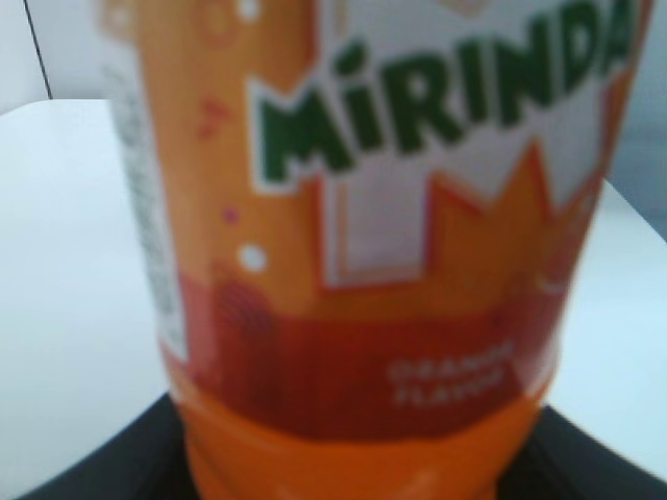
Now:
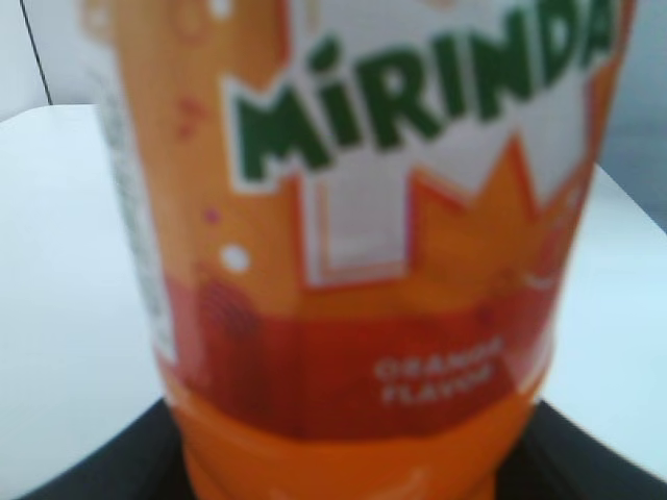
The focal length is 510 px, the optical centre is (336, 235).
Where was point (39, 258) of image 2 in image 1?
[37, 256]
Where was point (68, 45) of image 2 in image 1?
[69, 39]
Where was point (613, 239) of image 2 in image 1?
[614, 247]
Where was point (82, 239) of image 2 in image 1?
[81, 237]
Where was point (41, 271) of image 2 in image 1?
[39, 269]
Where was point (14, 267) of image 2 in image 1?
[12, 264]
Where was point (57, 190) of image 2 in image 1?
[57, 186]
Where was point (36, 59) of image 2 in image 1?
[37, 52]
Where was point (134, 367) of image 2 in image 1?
[133, 369]
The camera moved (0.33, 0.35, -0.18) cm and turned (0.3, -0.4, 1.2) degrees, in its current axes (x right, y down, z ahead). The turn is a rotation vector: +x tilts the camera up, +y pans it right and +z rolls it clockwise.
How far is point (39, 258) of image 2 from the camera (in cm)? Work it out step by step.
Same point in image 1: (37, 256)
Lens distortion: small
Corrected for the turn = (37, 256) rotated by (-0.3, 0.4, -1.2) degrees = (42, 265)
Parallax in y = 265 - 258 = 7 px, too small to triangulate
Depth by eye ≈ 31.9 cm
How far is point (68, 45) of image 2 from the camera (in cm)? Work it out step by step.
Same point in image 1: (69, 39)
Lens distortion: small
Corrected for the turn = (69, 39) rotated by (-0.3, 0.4, -1.2) degrees = (70, 48)
Parallax in y = 48 - 45 = 3 px, too small to triangulate
Depth by eye ≈ 54.8 cm
